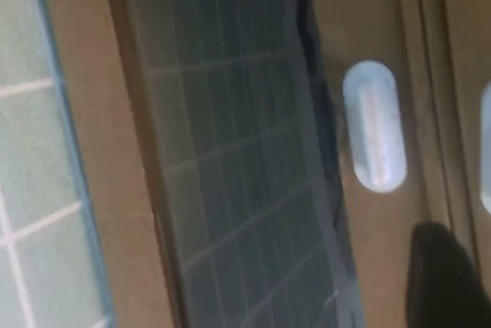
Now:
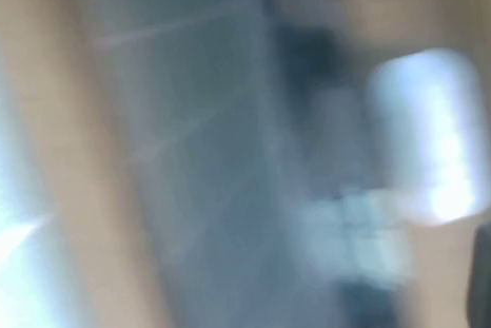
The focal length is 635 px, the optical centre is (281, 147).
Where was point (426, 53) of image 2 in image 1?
[351, 66]
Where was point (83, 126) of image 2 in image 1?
[112, 128]
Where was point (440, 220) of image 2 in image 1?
[370, 191]
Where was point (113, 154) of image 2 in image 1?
[133, 150]
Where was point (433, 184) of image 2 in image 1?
[361, 162]
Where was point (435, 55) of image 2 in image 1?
[358, 67]
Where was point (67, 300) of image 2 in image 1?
[97, 269]
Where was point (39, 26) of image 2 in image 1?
[83, 55]
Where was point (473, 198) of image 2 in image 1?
[389, 171]
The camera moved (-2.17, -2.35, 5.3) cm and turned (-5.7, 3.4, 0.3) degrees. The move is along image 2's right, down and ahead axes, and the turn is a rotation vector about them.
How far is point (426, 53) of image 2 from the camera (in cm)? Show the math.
In image 1: (351, 66)
Lens distortion: small
With the camera's turn undone = (351, 66) rotated by (5.7, -3.4, -0.3) degrees = (313, 1)
Disparity in x = 313 - 426 = -113 px
Pixels from centre = 313 - 281 = 32 px
Depth = (focal length × move right - pixels from centre × move ahead) / disparity = (635 × (-2.17) - 32 × 5.3) / (-113) = (-1377.95 - 169.6) / (-113) = -1547.55 / (-113) = 13.7 cm
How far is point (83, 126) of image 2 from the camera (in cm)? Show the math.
In image 1: (112, 128)
Lens distortion: small
With the camera's turn undone = (112, 128) rotated by (5.7, -3.4, -0.3) degrees = (69, 64)
Disparity in y = 64 - 126 = -62 px
Pixels from centre = 64 - 147 = -83 px
Depth = (focal length × move down - pixels from centre × move ahead) / disparity = (635 × (-2.35) - (-83) × 5.3) / (-62) = (-1492.25 - (-439.9)) / (-62) = -1052.35 / (-62) = 17.0 cm
